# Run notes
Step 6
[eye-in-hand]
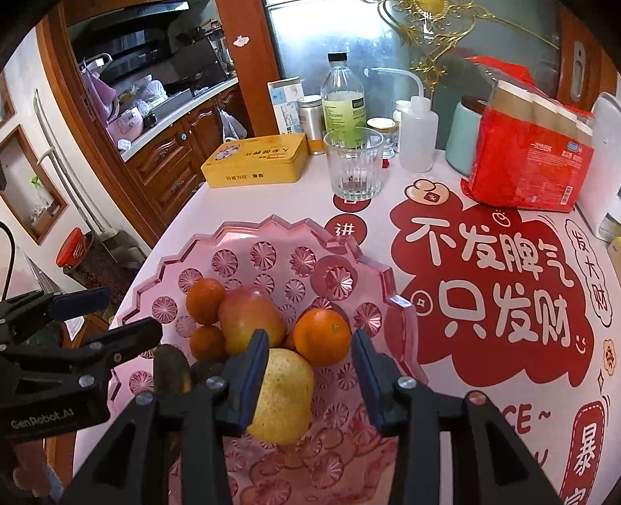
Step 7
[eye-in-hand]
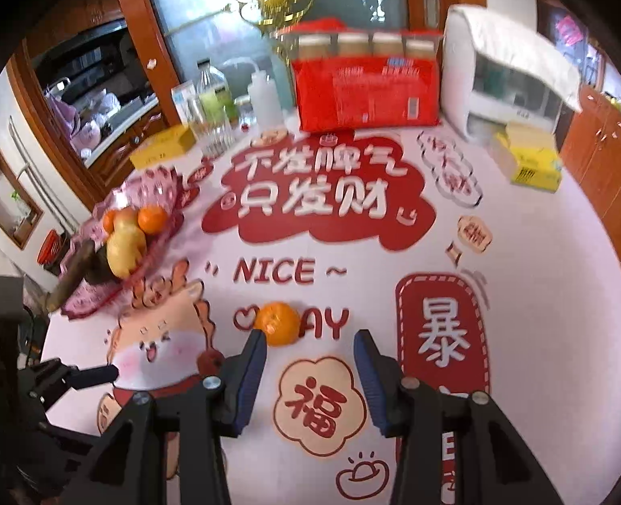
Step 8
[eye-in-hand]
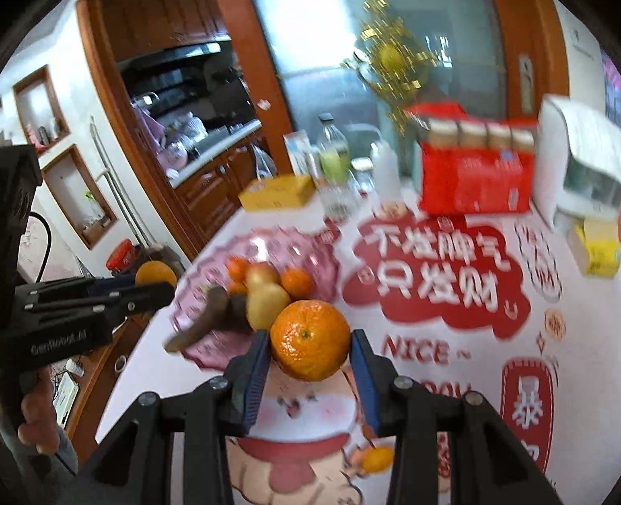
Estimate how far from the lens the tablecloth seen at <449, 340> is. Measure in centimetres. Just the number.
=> 28.0
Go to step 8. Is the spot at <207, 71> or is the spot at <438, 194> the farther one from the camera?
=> spot at <207, 71>
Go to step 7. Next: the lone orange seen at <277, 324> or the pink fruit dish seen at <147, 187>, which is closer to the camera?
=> lone orange
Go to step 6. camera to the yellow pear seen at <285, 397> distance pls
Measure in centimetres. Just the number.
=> 13.7
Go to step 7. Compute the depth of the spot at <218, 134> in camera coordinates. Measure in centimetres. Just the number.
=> 44.6
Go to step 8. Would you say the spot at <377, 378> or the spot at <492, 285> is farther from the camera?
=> spot at <492, 285>
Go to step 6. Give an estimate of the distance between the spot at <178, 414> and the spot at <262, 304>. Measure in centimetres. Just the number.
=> 13.4
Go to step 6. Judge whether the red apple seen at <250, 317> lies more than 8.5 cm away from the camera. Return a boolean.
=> True
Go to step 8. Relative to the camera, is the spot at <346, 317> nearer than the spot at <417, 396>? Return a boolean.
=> False
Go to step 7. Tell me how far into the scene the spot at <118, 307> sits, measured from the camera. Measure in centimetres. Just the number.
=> 27.0
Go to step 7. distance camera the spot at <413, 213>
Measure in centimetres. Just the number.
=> 29.1
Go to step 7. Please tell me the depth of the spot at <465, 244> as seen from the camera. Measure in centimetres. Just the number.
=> 25.4
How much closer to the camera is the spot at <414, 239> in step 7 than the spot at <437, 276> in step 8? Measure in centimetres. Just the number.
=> 9.7
